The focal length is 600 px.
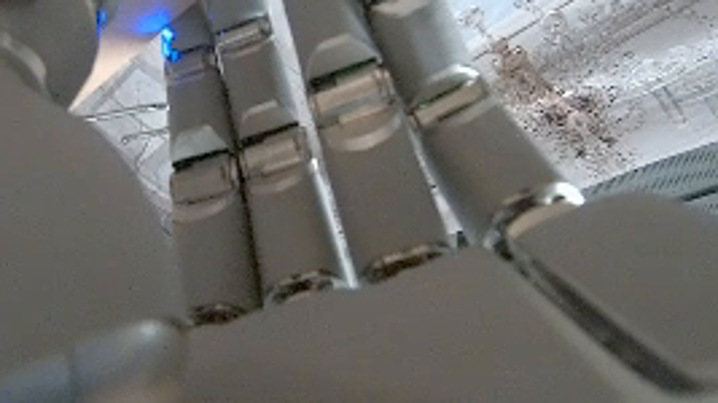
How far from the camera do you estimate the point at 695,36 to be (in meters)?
0.65

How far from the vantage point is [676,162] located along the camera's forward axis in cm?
163.5

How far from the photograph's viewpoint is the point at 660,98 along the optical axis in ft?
2.39

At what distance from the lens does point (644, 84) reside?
713 mm
